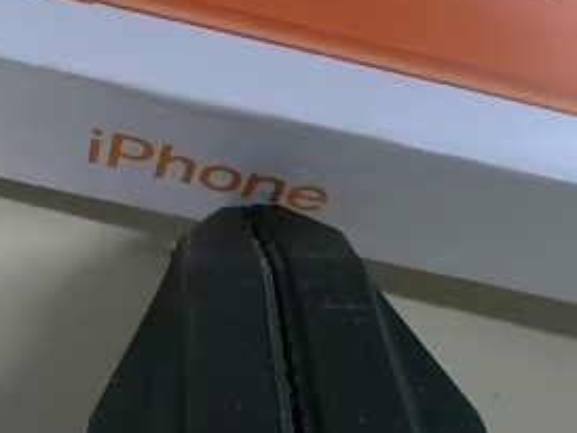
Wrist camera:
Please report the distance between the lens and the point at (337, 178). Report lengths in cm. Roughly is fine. 9 cm.
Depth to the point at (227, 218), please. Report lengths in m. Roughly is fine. 0.08 m.
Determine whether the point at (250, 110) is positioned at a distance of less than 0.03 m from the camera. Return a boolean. False
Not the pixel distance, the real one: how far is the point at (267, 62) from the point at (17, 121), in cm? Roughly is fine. 3 cm.
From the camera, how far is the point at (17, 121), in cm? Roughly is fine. 9 cm.
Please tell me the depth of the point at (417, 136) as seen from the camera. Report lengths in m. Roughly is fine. 0.09 m.
